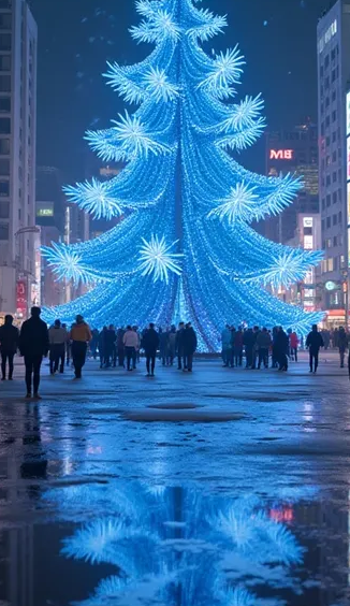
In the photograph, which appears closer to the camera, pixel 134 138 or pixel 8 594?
pixel 8 594

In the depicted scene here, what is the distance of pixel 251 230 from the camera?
31.2m

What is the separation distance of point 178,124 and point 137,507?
28330 mm

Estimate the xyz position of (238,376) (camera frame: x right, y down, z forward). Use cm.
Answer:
(182, 210, 2588)

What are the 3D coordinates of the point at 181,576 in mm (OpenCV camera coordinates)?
(32, 1270, 4220)

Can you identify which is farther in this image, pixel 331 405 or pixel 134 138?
pixel 134 138

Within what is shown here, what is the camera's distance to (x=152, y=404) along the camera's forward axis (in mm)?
14897

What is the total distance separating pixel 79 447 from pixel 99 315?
23.3 metres

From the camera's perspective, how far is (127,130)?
31.0m

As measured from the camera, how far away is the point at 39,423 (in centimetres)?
1186

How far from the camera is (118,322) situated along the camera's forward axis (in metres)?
33.1

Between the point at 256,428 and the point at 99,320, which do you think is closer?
the point at 256,428

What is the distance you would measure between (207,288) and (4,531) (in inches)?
1063

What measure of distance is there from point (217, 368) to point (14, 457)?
23.8 metres

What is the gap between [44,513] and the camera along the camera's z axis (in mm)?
5889

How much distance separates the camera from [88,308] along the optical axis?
1279 inches

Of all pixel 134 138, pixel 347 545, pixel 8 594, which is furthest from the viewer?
pixel 134 138

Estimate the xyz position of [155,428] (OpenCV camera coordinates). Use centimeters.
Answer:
(-25, 154, 1121)

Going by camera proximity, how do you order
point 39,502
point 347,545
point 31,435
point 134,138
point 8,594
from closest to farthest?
point 8,594
point 347,545
point 39,502
point 31,435
point 134,138

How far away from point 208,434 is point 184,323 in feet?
65.4

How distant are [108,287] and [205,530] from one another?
87.6 ft

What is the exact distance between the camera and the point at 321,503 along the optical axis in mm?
6194

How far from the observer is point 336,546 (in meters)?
4.93
